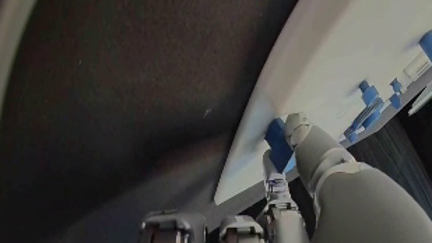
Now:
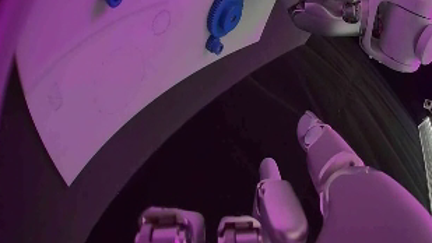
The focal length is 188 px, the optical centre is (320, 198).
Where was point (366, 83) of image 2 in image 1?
[412, 173]
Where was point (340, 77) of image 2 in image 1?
[391, 163]
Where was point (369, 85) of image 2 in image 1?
[414, 176]
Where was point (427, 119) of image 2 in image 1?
out of view
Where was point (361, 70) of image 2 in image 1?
[408, 159]
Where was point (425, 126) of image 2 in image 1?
out of view
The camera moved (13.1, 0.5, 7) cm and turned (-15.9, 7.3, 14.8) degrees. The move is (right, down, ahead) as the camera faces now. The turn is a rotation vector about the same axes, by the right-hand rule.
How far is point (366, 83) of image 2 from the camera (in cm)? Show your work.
In image 1: (412, 173)
Lens distortion: too large to triangulate
Estimated depth ≈ 191.0 cm
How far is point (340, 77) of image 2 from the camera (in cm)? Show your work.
In image 1: (391, 163)
Lens distortion: too large to triangulate
Estimated depth ≈ 144.8 cm
